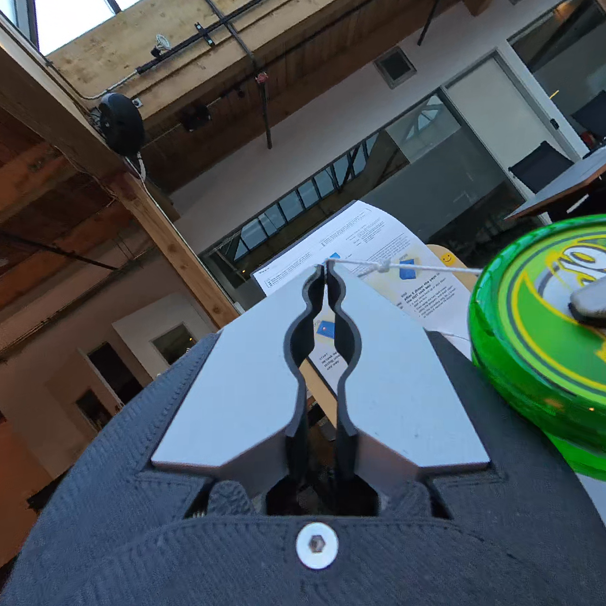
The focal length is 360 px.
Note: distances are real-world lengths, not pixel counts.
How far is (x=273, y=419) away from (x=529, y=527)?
1.85 inches

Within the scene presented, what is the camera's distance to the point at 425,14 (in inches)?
176.24

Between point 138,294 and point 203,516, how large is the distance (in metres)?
5.165

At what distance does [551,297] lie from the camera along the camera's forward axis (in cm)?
7.2

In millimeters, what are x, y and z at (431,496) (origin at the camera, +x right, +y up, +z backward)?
(22, -33, -59)

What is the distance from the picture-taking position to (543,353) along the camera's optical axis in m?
0.066

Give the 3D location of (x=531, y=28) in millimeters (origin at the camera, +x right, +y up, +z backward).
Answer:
(3141, 3768, -4580)

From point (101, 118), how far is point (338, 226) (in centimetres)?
266.4

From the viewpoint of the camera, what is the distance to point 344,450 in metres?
0.075

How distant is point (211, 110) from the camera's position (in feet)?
12.596

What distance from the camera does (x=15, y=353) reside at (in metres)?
4.750

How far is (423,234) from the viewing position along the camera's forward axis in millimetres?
4419

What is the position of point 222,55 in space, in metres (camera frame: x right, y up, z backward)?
(-0.657, 2.103, -3.045)

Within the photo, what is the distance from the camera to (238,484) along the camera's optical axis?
6.6 centimetres

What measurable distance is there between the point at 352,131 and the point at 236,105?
4.653 feet

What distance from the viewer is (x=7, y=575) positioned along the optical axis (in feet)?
8.575
